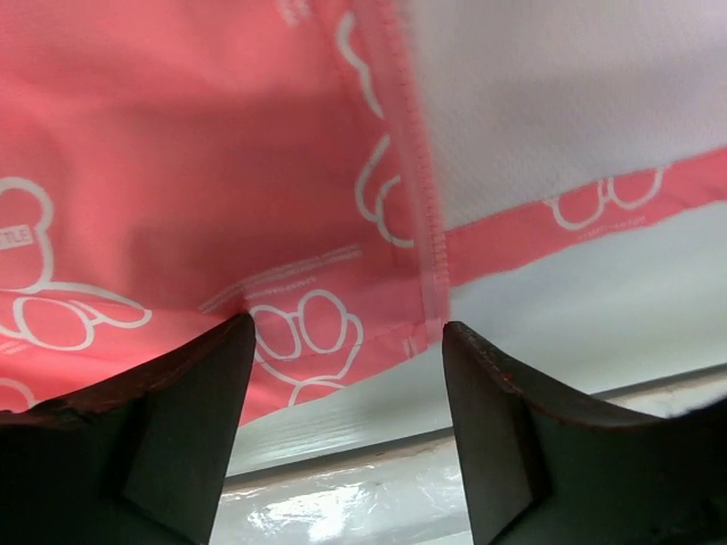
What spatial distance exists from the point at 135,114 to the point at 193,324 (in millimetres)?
65

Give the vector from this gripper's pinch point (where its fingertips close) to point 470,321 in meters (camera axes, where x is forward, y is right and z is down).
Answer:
(0.016, 0.046, 0.000)

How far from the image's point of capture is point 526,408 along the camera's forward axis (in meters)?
0.075

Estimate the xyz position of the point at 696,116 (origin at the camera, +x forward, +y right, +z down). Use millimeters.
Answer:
(123, 93, -45)

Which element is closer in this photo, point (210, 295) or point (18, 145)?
point (18, 145)

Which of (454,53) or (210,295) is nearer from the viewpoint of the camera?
(454,53)

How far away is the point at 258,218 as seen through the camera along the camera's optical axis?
0.121m

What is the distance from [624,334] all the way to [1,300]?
0.727 feet

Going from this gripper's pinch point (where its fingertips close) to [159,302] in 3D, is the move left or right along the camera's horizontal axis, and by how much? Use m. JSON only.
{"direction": "left", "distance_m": 0.055}

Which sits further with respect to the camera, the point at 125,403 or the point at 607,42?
the point at 607,42

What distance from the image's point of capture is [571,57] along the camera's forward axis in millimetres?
107

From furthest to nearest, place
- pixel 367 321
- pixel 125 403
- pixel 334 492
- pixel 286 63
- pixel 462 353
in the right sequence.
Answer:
pixel 334 492, pixel 367 321, pixel 462 353, pixel 286 63, pixel 125 403

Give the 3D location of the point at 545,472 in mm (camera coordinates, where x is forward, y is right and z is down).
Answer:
(65, 27, 29)

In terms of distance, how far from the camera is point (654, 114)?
12.1 centimetres

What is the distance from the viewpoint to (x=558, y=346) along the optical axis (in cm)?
18.5

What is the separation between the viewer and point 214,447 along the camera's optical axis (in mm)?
114

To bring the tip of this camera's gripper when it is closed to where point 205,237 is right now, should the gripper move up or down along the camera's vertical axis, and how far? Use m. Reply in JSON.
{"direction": "up", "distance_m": 0.027}

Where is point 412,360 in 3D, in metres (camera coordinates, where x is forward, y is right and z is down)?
(0.175, 0.019, 0.033)

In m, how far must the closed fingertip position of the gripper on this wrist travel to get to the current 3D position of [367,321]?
0.008

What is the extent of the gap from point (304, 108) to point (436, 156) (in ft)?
0.121

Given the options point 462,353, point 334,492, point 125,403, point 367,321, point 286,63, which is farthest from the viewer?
point 334,492

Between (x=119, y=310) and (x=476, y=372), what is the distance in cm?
10.4

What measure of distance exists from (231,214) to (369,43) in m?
0.055

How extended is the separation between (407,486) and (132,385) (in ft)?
0.618

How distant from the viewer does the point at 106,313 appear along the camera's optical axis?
5.21 inches

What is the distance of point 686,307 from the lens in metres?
0.181

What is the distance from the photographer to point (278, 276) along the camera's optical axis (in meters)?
0.136
